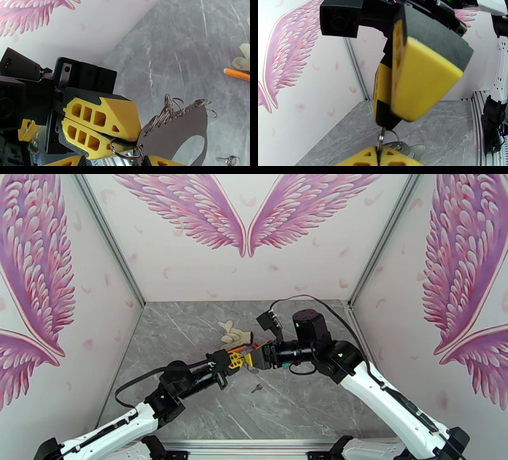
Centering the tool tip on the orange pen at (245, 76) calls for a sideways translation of 31.7 centimetres to the right.
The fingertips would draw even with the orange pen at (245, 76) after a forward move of 21.3 centimetres.
